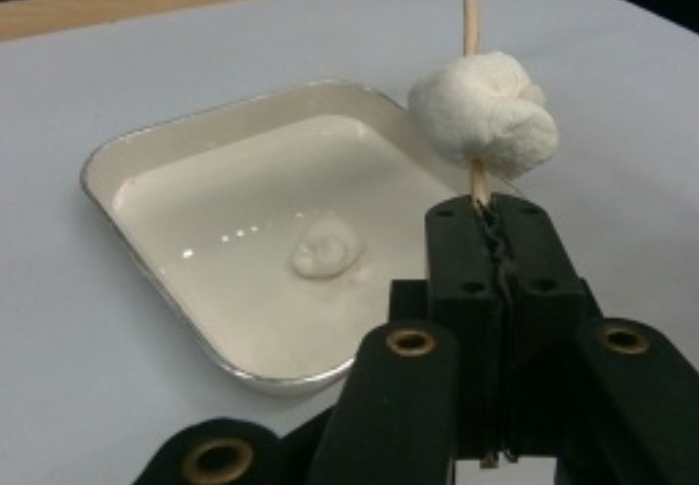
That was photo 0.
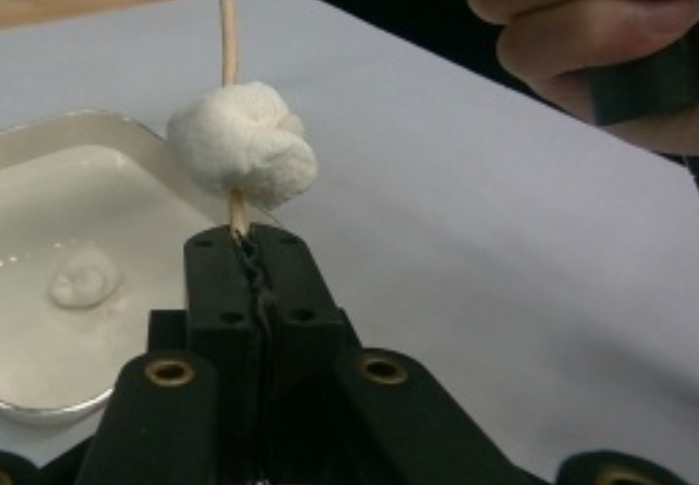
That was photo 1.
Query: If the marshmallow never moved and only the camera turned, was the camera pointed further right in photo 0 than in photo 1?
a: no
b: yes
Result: a: no
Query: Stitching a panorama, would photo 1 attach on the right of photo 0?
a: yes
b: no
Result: a: yes
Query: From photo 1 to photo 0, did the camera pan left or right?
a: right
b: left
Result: b: left
